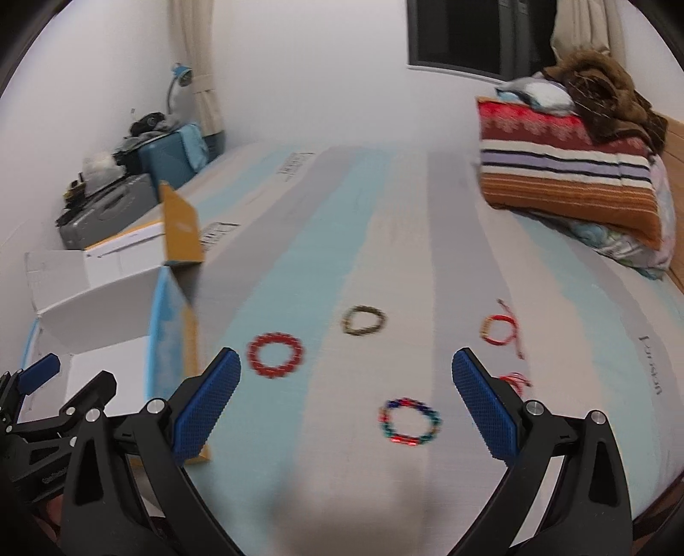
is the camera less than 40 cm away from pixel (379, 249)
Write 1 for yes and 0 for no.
0

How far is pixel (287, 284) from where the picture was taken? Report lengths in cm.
About 44.3 cm.

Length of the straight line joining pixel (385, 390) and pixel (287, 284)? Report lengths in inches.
About 9.6 in.

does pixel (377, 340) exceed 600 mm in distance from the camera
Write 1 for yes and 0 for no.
0

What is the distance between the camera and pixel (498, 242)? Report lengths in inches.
About 22.2 in.

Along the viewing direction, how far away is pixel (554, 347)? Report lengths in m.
About 0.312 m.

